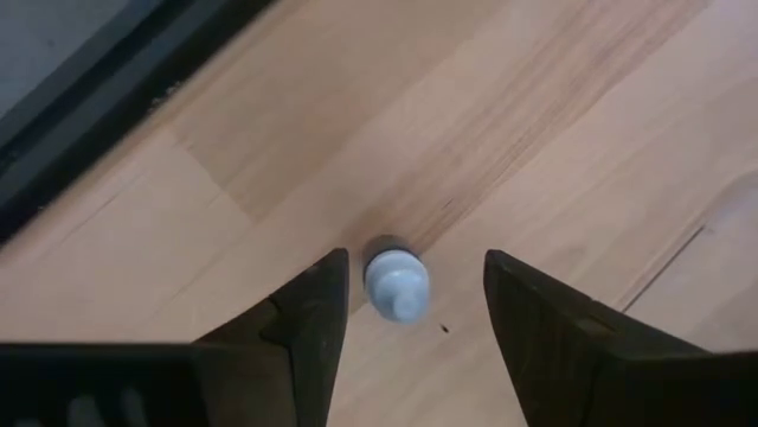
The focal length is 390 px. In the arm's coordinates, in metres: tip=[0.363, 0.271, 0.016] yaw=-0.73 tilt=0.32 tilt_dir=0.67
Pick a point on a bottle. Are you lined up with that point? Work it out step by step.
Bottle: pixel (396, 274)
Going straight down, the gripper lands at: (418, 279)
Error right in the picture ≈ -0.007 m
Error up in the picture ≈ 0.002 m
Picture right, in the arm's axes = (cos(yaw), sin(yaw)) = (cos(-0.73), sin(-0.73)) = (0.745, -0.667)
Picture up, in the arm's axes = (-sin(yaw), cos(yaw)) = (0.667, 0.745)
Move = error right × picture right + error up × picture up = -0.007 × (0.745, -0.667) + 0.002 × (0.667, 0.745) = (-0.004, 0.006) m
Goal = tip + move = (0.363, 0.271) + (-0.004, 0.006) = (0.359, 0.277) m
Distance to move = √((-0.004)² + 0.006²) = 0.007 m
Lined up (within 0.02 m)? 0.007 < 0.02, so yes
